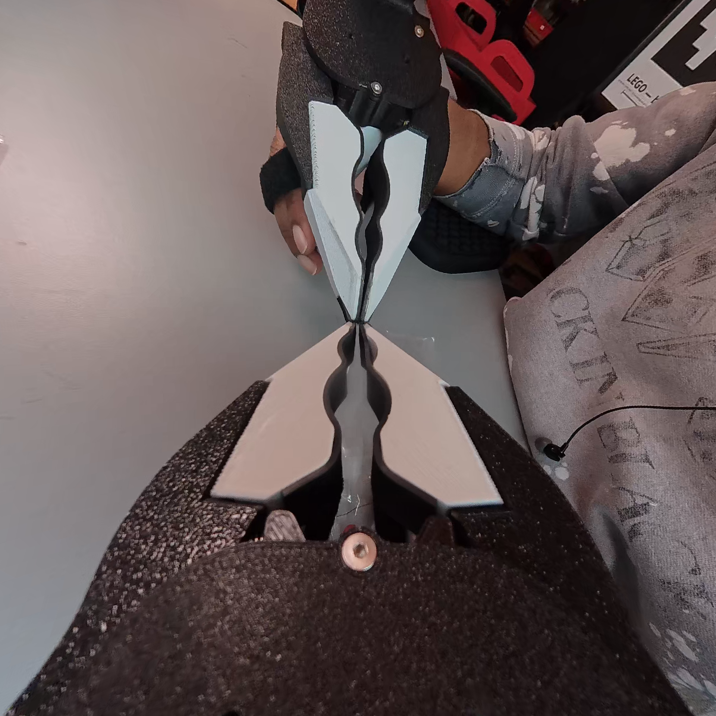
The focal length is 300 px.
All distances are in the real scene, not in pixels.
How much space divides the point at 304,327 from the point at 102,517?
0.140 metres

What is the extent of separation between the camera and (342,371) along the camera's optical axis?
102 millimetres

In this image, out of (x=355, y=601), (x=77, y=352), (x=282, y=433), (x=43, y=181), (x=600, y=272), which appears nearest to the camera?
(x=355, y=601)

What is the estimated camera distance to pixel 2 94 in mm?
179

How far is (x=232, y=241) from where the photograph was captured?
21.3cm

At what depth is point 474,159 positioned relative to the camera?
0.302m

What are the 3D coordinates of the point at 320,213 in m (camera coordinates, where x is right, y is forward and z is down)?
(-0.018, 0.141, -0.068)

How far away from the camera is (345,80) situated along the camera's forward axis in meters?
0.141

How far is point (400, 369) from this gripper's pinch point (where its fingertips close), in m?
0.055

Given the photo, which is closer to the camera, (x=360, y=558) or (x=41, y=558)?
(x=360, y=558)

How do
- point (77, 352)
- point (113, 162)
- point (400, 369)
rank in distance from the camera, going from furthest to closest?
1. point (113, 162)
2. point (77, 352)
3. point (400, 369)

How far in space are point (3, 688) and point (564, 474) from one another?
31.4 cm

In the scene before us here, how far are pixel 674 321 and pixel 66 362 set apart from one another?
1.190 ft

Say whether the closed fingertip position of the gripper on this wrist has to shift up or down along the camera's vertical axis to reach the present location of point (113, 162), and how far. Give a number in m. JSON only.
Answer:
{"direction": "up", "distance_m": 0.113}

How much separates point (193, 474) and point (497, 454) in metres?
0.072

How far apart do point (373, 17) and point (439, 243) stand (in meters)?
0.190

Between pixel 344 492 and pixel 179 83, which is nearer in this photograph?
pixel 344 492

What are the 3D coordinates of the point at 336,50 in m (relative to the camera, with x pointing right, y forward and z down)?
(-0.010, 0.138, -0.141)

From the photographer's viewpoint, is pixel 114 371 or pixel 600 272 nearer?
pixel 114 371

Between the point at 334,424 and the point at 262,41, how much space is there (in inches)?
19.66

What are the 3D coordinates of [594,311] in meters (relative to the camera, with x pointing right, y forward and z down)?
(0.200, 0.253, -0.039)

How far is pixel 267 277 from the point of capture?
0.701ft

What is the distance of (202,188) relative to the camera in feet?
0.725

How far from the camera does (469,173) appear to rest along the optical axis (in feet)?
1.012

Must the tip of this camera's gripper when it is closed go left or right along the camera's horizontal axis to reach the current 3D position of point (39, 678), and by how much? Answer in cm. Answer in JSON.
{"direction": "left", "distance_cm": 4.6}

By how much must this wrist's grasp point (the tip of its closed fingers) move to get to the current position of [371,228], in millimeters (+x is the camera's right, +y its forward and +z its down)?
(7, 4, -53)

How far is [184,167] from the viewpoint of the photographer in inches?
8.74
